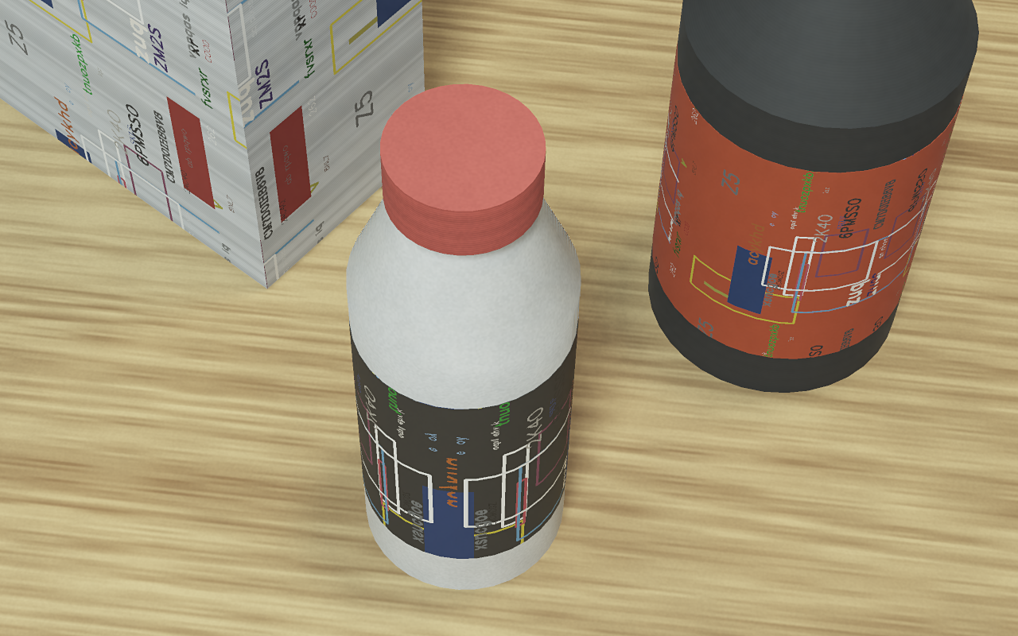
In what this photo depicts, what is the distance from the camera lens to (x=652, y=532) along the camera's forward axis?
1.491ft

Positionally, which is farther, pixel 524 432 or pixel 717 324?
pixel 717 324

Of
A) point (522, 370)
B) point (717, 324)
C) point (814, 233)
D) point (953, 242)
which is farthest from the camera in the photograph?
point (953, 242)

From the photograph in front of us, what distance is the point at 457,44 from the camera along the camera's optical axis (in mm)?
542

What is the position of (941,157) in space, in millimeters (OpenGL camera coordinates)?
(95, 35, -427)

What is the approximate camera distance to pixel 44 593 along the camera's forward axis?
1.453 feet

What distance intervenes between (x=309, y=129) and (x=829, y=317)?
0.130 metres

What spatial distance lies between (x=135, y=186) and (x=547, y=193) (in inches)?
4.21

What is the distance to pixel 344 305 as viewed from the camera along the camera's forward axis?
490mm

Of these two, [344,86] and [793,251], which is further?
[344,86]

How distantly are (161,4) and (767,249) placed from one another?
14.4 centimetres

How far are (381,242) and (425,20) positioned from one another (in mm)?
192

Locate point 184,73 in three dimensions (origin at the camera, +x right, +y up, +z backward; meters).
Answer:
(-0.074, 0.055, -0.443)

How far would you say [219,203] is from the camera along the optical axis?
18.76 inches

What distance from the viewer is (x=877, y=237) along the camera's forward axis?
431mm

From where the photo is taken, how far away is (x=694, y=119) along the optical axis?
0.420 m

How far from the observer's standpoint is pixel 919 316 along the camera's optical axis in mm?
491

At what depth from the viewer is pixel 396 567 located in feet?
1.470

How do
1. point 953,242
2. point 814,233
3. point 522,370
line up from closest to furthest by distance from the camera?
point 522,370 < point 814,233 < point 953,242

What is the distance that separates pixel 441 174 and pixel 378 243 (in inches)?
1.03

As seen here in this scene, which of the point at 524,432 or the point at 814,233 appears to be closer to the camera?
the point at 524,432

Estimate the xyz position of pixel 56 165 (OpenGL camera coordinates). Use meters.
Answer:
(-0.119, 0.040, -0.515)
